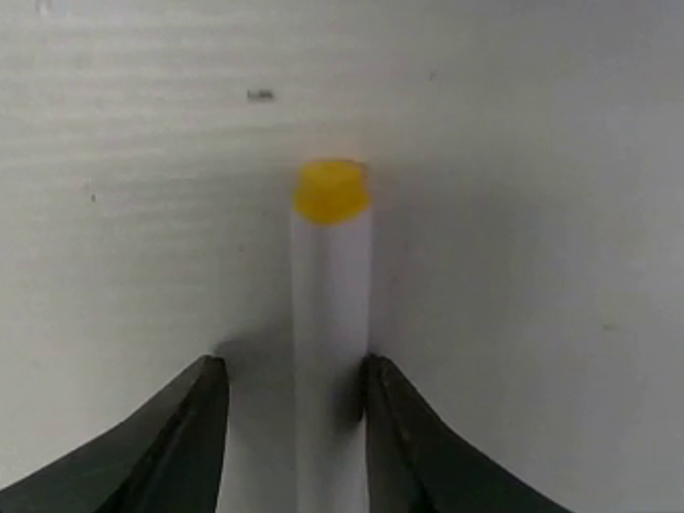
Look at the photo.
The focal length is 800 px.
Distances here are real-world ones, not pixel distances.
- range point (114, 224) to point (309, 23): 2 inches.
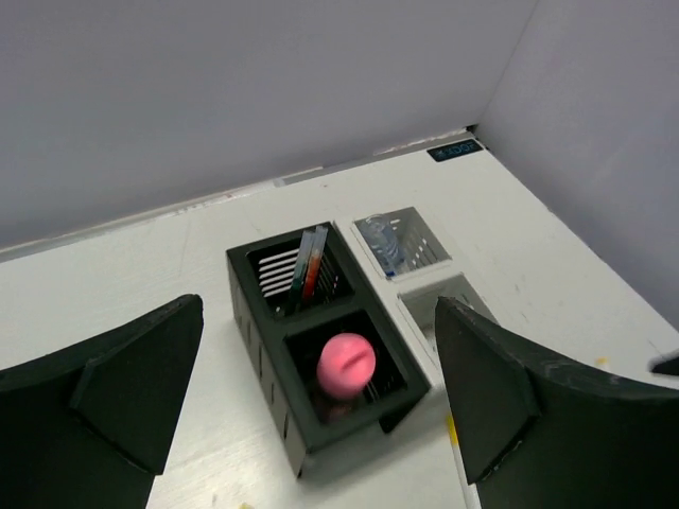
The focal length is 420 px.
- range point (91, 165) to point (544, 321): 23 inches.
